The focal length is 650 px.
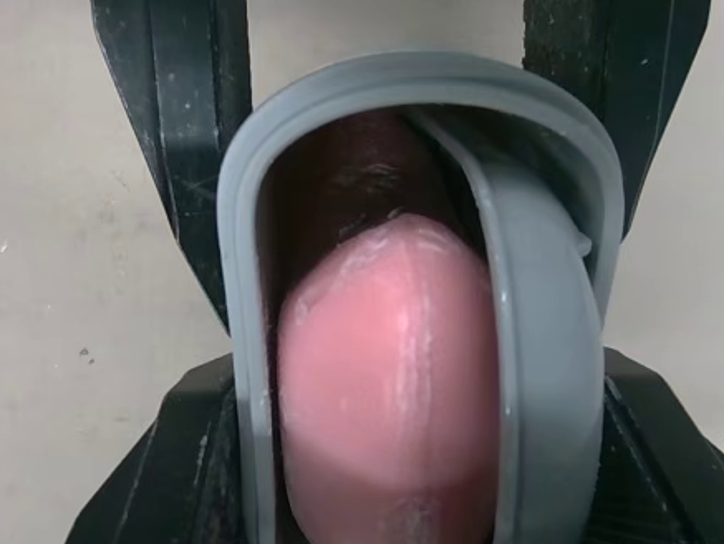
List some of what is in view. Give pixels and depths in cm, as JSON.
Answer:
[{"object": "pink soap", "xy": [385, 398], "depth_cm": 5.9}]

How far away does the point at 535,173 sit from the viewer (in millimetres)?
73

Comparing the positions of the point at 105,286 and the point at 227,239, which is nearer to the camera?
the point at 227,239

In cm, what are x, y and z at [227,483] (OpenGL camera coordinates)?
(-1.4, -2.2, -6.7)

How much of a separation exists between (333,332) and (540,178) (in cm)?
3.0

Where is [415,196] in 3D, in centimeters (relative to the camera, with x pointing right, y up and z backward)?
(0.6, 0.9, -7.5)

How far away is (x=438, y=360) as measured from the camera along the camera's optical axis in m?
0.058

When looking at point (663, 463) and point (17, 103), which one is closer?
point (663, 463)

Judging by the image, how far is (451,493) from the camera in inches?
2.39

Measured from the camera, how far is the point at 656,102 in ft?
0.247

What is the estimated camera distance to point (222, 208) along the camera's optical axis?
69 mm

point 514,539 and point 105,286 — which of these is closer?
point 514,539

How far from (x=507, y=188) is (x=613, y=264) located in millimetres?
17

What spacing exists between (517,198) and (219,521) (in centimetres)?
4.4

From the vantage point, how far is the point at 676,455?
6.4 centimetres

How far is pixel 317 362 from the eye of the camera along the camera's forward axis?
63 mm

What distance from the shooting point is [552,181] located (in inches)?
2.97

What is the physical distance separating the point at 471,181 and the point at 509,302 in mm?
16
